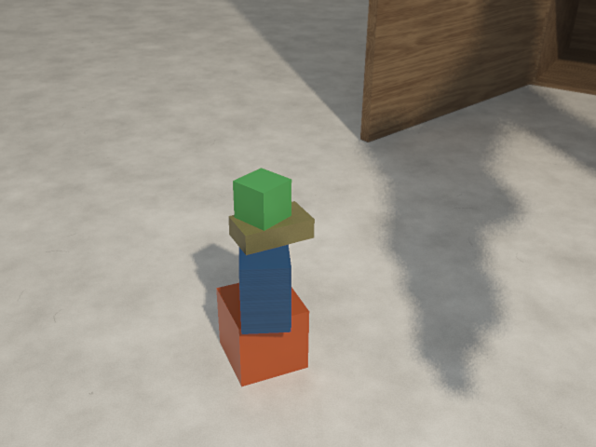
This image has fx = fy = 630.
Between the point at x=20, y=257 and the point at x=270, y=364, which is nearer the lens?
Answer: the point at x=270, y=364
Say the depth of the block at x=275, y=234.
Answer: 39.2 centimetres
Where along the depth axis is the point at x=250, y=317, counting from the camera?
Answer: 39.3 centimetres
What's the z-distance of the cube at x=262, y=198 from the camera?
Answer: 37.7 centimetres
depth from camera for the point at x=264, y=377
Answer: 43.2 centimetres
